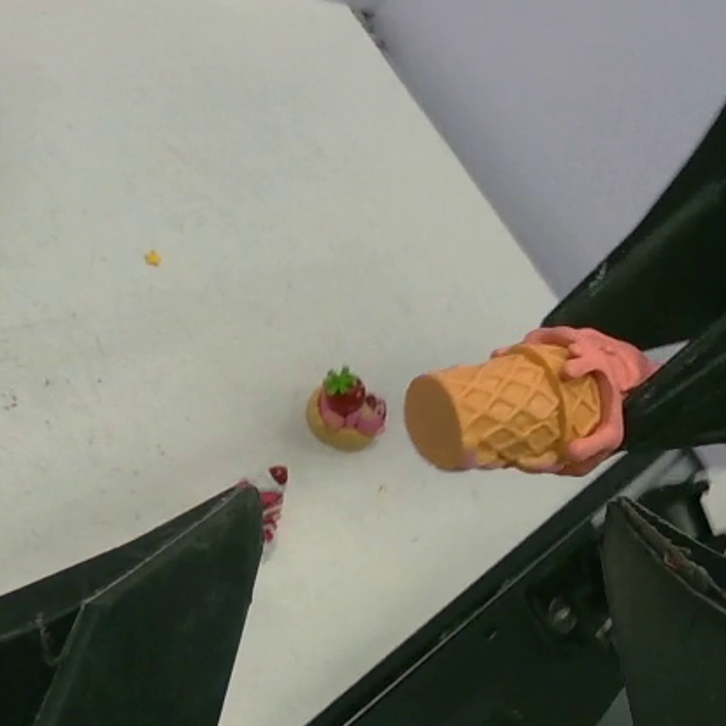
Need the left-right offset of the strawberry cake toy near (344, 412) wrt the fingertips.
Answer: 8.2 centimeters left
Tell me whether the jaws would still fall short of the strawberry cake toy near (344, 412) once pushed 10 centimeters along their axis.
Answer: yes
